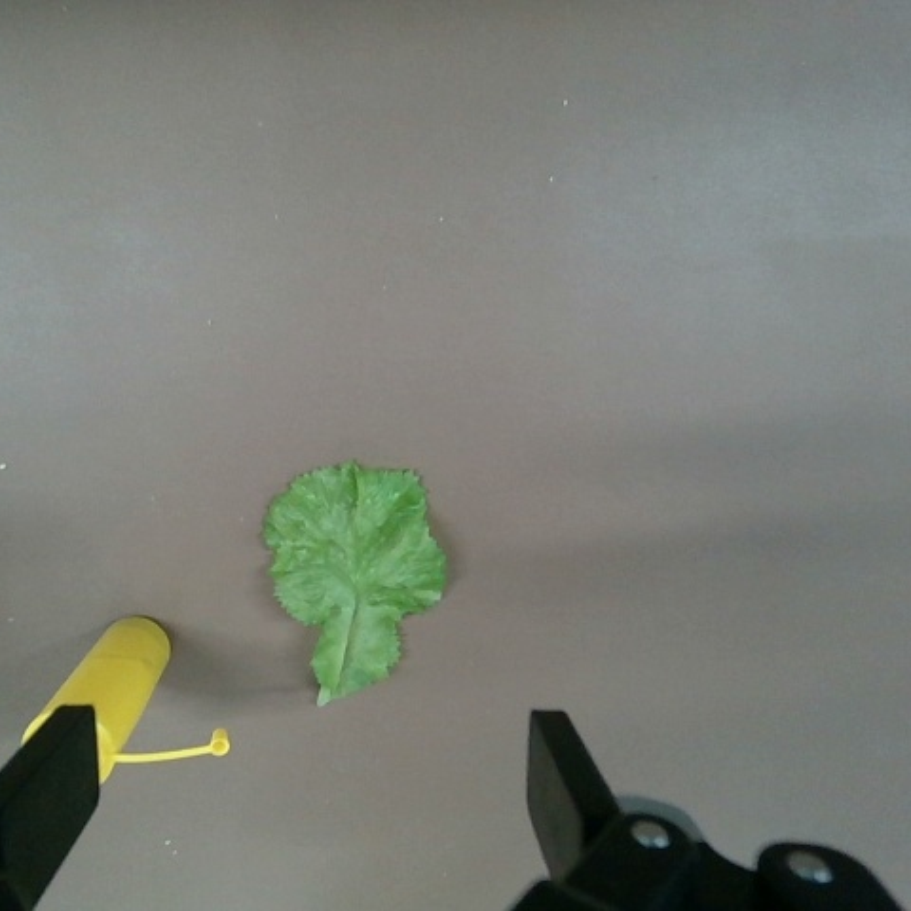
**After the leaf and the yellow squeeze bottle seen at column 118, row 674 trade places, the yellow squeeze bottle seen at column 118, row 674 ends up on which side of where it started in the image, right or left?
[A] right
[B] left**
[A] right

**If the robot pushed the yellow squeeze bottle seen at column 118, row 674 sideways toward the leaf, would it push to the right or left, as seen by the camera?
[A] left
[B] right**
[B] right

